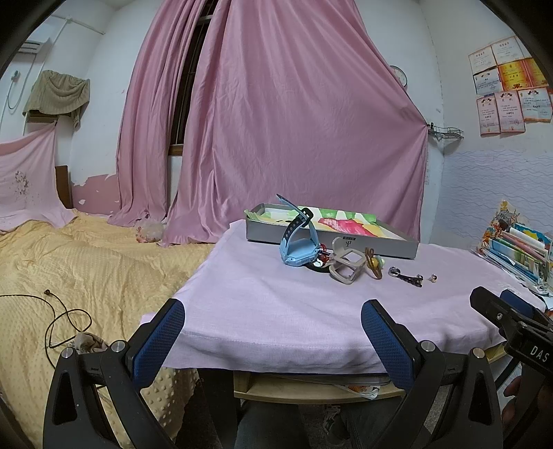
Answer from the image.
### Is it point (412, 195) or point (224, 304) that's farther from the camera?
point (412, 195)

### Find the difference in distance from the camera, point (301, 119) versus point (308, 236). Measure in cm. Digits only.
73.0

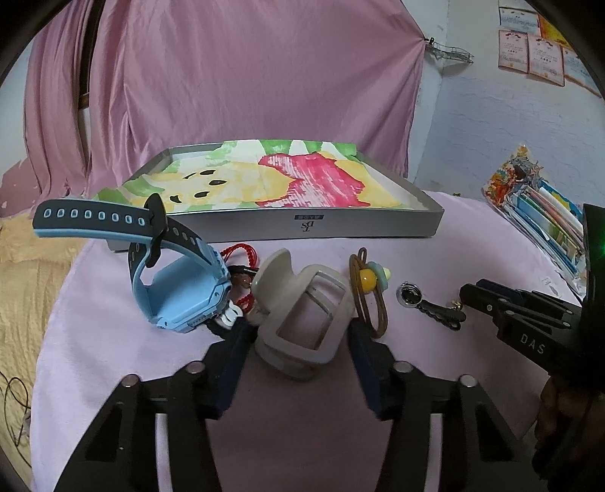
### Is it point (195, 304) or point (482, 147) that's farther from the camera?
point (482, 147)

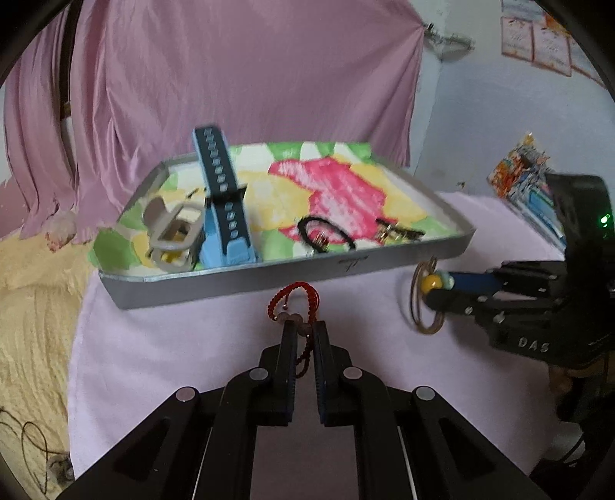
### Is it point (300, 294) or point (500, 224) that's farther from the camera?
point (500, 224)

